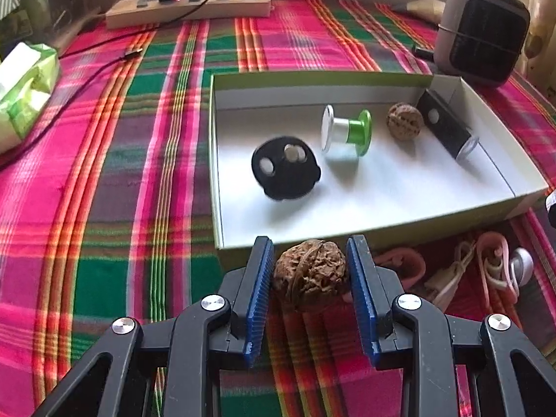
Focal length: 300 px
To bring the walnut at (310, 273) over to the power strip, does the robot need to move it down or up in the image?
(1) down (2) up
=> 2
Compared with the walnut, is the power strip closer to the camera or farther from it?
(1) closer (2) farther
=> 2
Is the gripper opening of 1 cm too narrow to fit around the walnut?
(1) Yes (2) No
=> 1
